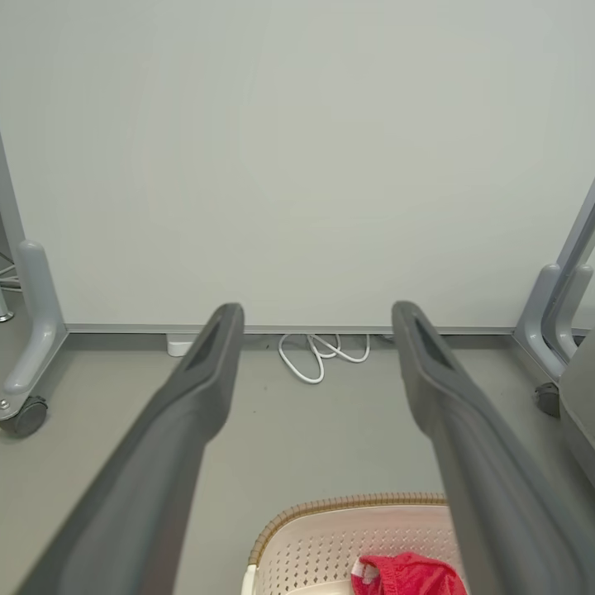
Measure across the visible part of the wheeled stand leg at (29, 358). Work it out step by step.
Actual span ≈ 27.1 cm
Endpoints: (16, 435), (47, 264)
Span in pixels = √((47 - 16)² + (435 - 264)²) = 174 px
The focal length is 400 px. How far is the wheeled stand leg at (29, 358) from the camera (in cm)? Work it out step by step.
Depth = focal length · actual span / span in pixels = 400 · 27.1 / 174 = 62.3 cm
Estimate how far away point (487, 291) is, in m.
0.824
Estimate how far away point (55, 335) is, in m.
0.698
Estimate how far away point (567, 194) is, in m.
0.728
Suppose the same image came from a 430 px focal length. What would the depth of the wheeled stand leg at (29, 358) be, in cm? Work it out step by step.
Depth = focal length · actual span / span in pixels = 430 · 27.1 / 174 = 67.0 cm
